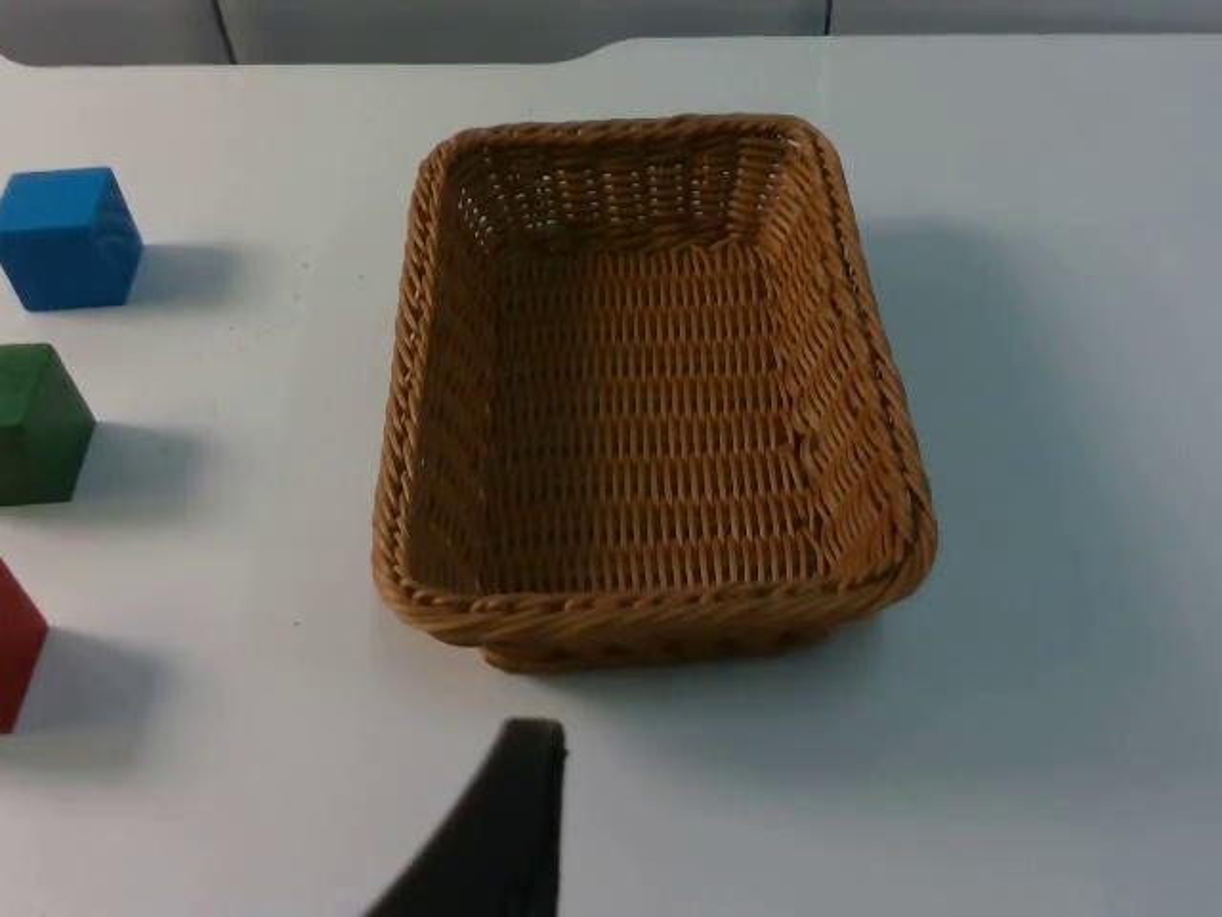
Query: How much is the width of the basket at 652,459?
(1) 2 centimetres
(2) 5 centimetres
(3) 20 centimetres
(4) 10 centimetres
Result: (3)
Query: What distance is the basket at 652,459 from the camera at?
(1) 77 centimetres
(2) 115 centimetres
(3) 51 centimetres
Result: (3)
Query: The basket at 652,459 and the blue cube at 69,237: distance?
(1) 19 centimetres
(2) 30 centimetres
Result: (2)
